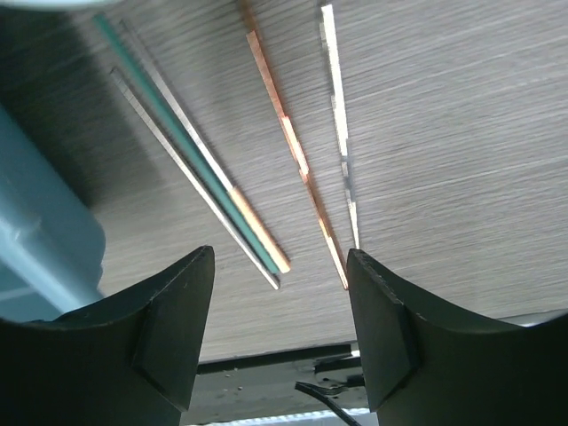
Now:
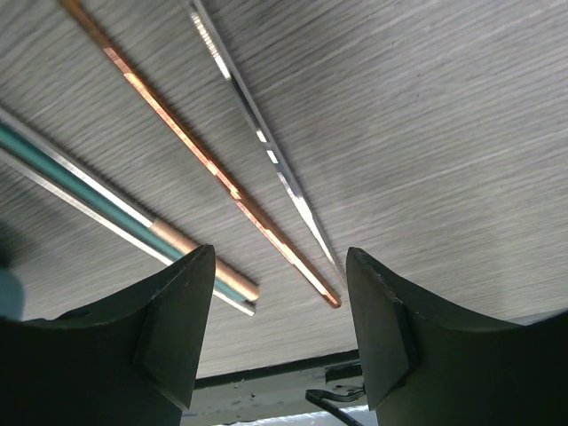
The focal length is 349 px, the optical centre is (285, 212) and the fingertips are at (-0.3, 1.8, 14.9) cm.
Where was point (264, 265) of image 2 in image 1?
[301, 242]
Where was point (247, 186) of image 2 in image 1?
[314, 169]
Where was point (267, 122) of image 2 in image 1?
[347, 123]
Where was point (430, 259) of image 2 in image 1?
[428, 254]
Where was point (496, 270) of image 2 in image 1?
[473, 271]
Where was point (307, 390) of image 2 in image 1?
[297, 382]
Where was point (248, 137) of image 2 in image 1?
[330, 131]
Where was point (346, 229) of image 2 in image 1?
[374, 217]
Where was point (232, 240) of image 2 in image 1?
[284, 214]
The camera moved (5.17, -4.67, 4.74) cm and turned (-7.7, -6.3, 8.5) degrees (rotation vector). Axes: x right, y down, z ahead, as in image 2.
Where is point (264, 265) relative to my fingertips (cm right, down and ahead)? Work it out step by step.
In image 1: (301, 242)
Lens distortion: small
With the camera's turn undone = (301, 242) rotated by (7.7, 6.3, -8.5) degrees = (340, 190)
Shift in x = 340 − 264 = 76 px
Pixels from centre = 340 − 285 = 55 px
Depth = (focal length × move right − pixels from centre × move ahead) ÷ shift = (349 × 5.17 − 55 × 4.74) ÷ 76 = (1804.33 − 260.7) ÷ 76 = 1543.63 ÷ 76 = 20.3 cm
Right of the camera = (x − centre x) × depth ÷ focal length = (264 − 285) × 20.3 ÷ 349 = -1.2 cm
Down from the camera = (y − centre y) × depth ÷ focal length = (265 − 212) × 20.3 ÷ 349 = 3.1 cm
Offset = (right, down, depth) − fingertips = (-1.2, 3.1, 20.3) − (-0.3, 1.8, 14.9) = (-0.9, 1.3, 5.4) cm
Is that point where the fingertips would close? no
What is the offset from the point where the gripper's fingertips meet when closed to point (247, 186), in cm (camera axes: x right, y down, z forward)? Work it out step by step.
In image 1: (314, 169)
Lens distortion: small
With the camera's turn undone = (314, 169) rotated by (7.7, 6.3, -8.5) degrees = (344, 112)
Shift in x = 344 − 247 = 97 px
Pixels from centre = 344 − 285 = 59 px
Depth = (focal length × move right − pixels from centre × move ahead) ÷ shift = (349 × 5.17 − 59 × 4.74) ÷ 97 = (1804.33 − 279.66) ÷ 97 = 1524.67 ÷ 97 = 15.7 cm
Right of the camera = (x − centre x) × depth ÷ focal length = (247 − 285) × 15.7 ÷ 349 = -1.7 cm
Down from the camera = (y − centre y) × depth ÷ focal length = (186 − 212) × 15.7 ÷ 349 = -1.2 cm
Offset = (right, down, depth) − fingertips = (-1.7, -1.2, 15.7) − (-0.3, 1.8, 14.9) = (-1.4, -3.0, 0.8) cm
Is that point where the fingertips would close? no
